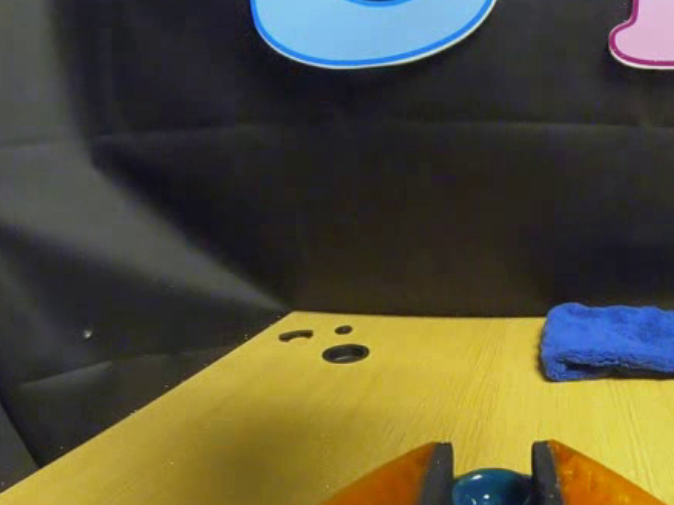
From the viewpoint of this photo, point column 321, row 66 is 476 mm away.
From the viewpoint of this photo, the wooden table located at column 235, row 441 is 378 mm away.
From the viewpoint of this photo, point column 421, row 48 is 435 mm away.
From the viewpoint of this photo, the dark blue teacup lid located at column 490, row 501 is 115 mm away.
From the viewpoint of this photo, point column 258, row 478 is 325 mm away.
